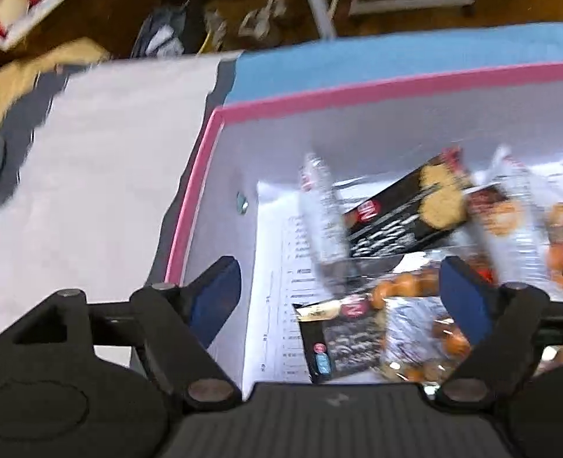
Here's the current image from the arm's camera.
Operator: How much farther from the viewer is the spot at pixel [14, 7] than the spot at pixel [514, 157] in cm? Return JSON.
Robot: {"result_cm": 48.5}
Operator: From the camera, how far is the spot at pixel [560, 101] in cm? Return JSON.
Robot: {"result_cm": 25.0}
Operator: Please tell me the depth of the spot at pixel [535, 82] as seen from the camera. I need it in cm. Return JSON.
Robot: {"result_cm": 24.2}
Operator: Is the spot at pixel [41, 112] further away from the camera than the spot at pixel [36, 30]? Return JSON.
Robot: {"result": false}
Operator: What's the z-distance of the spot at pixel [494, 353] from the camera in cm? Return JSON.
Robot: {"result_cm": 7.0}
